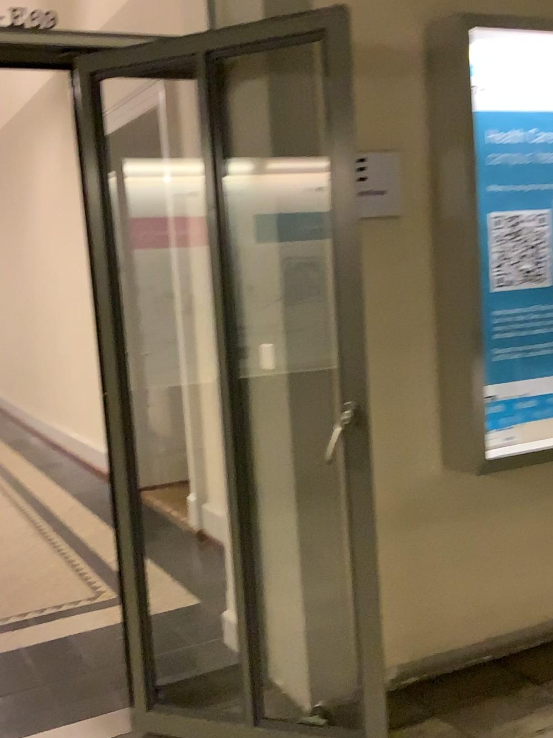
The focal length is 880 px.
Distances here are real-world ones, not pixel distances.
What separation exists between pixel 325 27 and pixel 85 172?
2.82ft

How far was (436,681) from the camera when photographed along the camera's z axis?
10.1 feet

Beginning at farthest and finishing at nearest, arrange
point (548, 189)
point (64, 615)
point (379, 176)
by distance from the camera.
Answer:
point (64, 615), point (548, 189), point (379, 176)

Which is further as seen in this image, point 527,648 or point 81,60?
point 527,648

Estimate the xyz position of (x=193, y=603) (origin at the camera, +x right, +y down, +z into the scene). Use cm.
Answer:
(-35, 98, 368)

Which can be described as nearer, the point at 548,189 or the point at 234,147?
the point at 234,147

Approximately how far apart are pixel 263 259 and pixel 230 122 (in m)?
0.45

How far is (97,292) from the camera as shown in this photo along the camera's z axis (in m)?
2.76

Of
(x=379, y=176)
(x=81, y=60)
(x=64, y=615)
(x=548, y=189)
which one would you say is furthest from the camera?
(x=64, y=615)

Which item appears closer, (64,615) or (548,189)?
(548,189)

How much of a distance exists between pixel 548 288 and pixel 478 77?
30.8 inches

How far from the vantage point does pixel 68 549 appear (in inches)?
186

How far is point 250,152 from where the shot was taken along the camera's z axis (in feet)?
9.21

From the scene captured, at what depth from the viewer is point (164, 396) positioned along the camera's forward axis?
4.77 m

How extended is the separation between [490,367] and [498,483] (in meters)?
0.44

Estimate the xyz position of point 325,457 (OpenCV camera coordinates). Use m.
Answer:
(0.15, 0.28, 2.81)

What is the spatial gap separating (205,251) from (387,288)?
758mm

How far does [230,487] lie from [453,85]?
4.91 ft

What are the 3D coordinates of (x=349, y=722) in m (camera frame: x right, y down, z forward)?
(0.23, 1.10, 2.73)

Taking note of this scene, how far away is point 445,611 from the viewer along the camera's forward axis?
3164mm

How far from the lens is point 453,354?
3.01 m

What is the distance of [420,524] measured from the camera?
3.08 m

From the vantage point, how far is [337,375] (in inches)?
92.9
